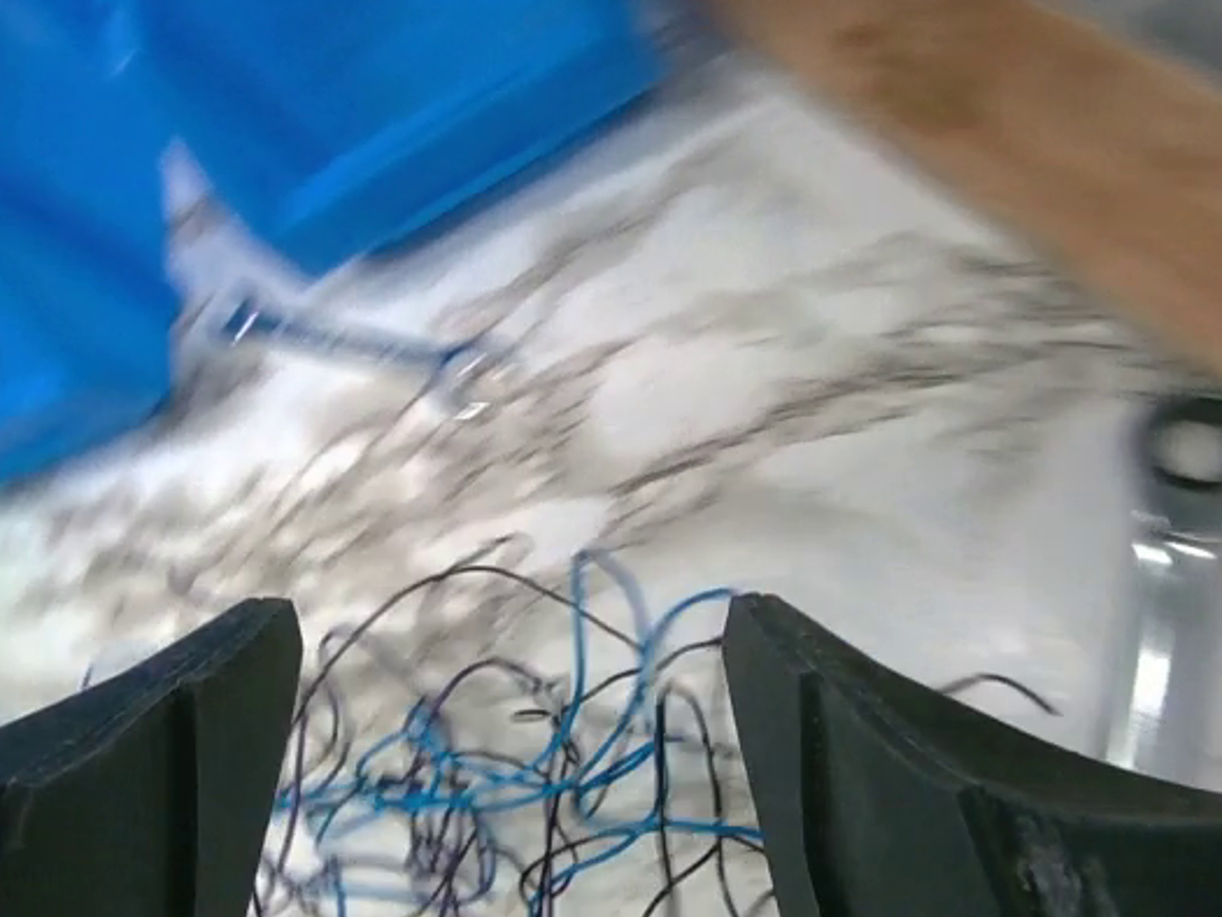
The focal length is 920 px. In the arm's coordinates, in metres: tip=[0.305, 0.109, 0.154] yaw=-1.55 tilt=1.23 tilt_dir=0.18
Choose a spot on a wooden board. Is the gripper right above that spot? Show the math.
Wooden board: pixel (1144, 175)
Spot straight below the gripper: (715, 700)
Offset right in the image ~ 0.134 m
Offset up in the image ~ 0.132 m
Image right, in the arm's axes = (cos(yaw), sin(yaw)) = (cos(-1.55), sin(-1.55)) = (0.021, -1.000)
Image up, in the arm's axes = (-sin(yaw), cos(yaw)) = (1.000, 0.021)
Move = offset right * image right + offset up * image up = 0.134 * (0.021, -1.000) + 0.132 * (1.000, 0.021) = (0.135, -0.131) m
Goal = tip + move = (0.305, 0.109) + (0.135, -0.131) = (0.440, -0.022) m
Length of the move = sqrt(0.135**2 + (-0.131)**2) = 0.188 m
Lined up (within 0.02 m)? 0.188 >= 0.02, so no
